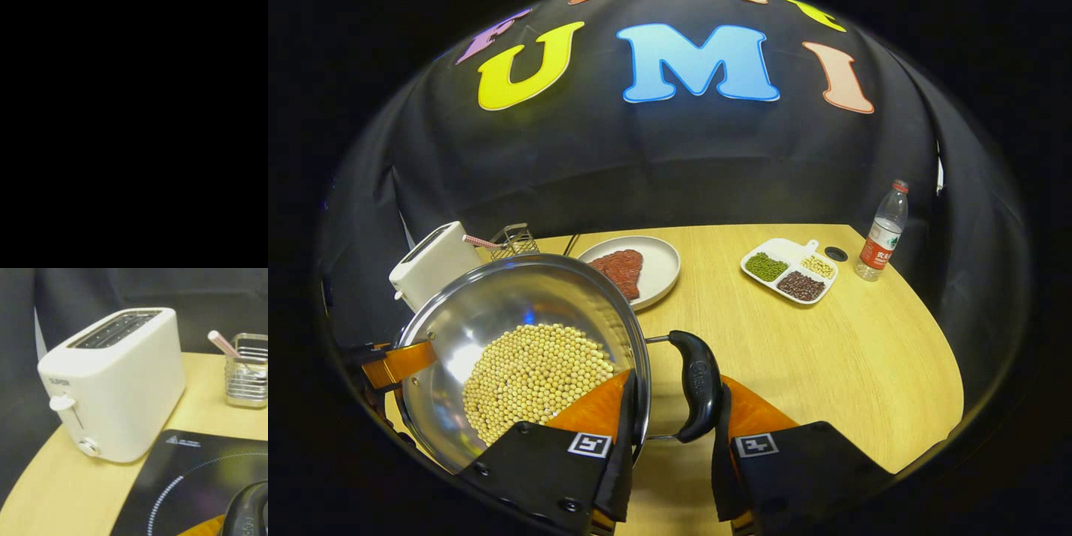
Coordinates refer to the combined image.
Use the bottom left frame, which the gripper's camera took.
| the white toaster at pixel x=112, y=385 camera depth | 297 mm |
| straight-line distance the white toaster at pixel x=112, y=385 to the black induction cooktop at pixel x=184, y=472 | 135 mm |
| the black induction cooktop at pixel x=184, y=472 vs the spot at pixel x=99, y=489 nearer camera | the black induction cooktop at pixel x=184, y=472 |
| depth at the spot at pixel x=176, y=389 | 449 mm |
